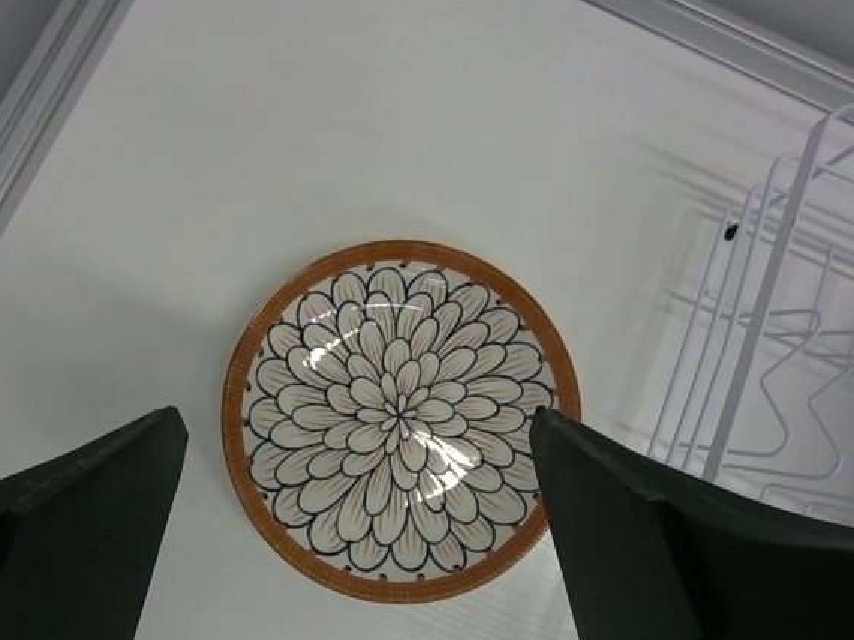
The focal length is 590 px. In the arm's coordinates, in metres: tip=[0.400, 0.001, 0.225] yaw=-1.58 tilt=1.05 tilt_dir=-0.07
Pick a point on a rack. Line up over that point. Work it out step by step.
Rack: at (758, 402)
Where the gripper would land: (334, 442)
Error right in the image ≈ 0.277 m
Error up in the image ≈ 0.024 m
Image right, in the arm's axes = (cos(yaw), sin(yaw)) = (cos(-1.58), sin(-1.58)) = (-0.009, -1.000)
Image up, in the arm's axes = (-sin(yaw), cos(yaw)) = (1.000, -0.009)
Move = error right · image right + error up · image up = 0.277 · (-0.009, -1.000) + 0.024 · (1.000, -0.009) = (0.022, -0.277) m
New position = tip + move = (0.400, 0.001) + (0.022, -0.277) = (0.422, -0.276) m
Distance to move = √(0.022² + (-0.277)²) = 0.278 m
Lined up to begin with (within 0.02 m)? 0.278 ≥ 0.02, so no
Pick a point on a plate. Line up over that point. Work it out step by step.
Plate: at (390, 379)
Where the gripper would land: (334, 442)
Error right in the image ≈ 0.033 m
Error up in the image ≈ 0.037 m
Image right, in the arm's axes = (cos(yaw), sin(yaw)) = (cos(-1.58), sin(-1.58)) = (-0.009, -1.000)
Image up, in the arm's axes = (-sin(yaw), cos(yaw)) = (1.000, -0.009)
Move = error right · image right + error up · image up = 0.033 · (-0.009, -1.000) + 0.037 · (1.000, -0.009) = (0.037, -0.033) m
New position = tip + move = (0.400, 0.001) + (0.037, -0.033) = (0.437, -0.032) m
Distance to move = √(0.037² + (-0.033)²) = 0.050 m
Lined up to begin with (within 0.02 m)? 0.050 ≥ 0.02, so no
